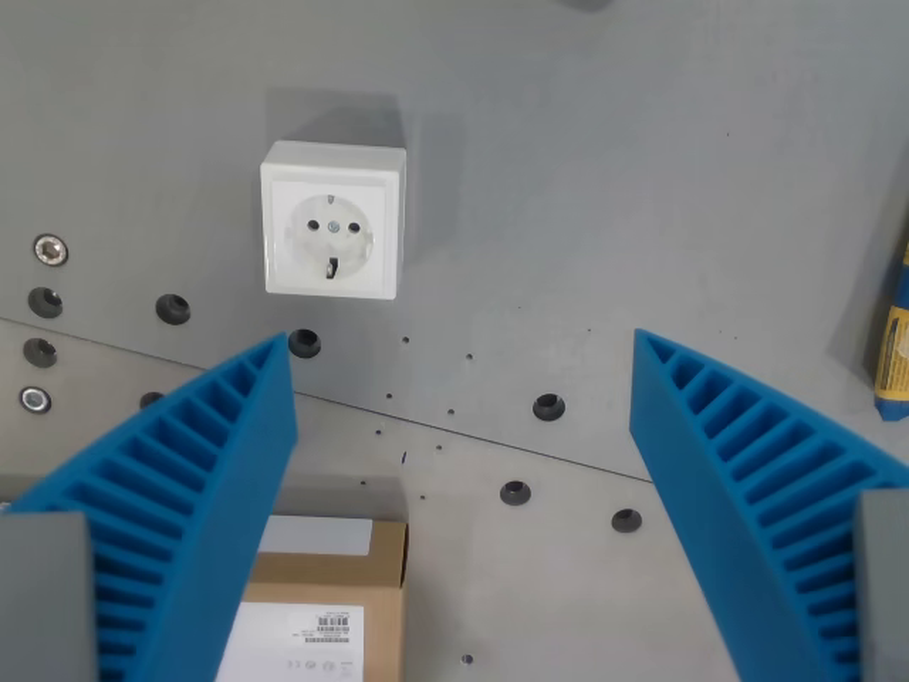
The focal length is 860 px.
Q: Width of the socket please. Report lengths in inches.
A: 2.5 in
